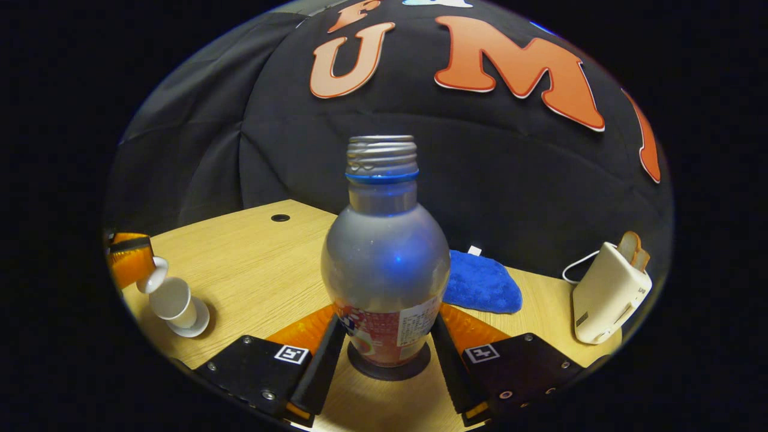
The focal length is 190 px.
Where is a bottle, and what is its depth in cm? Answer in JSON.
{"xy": [385, 258], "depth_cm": 7.1}
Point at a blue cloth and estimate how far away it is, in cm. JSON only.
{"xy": [481, 290], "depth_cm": 24.6}
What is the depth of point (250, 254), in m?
0.29
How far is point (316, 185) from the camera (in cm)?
53.0
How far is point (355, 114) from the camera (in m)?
0.39
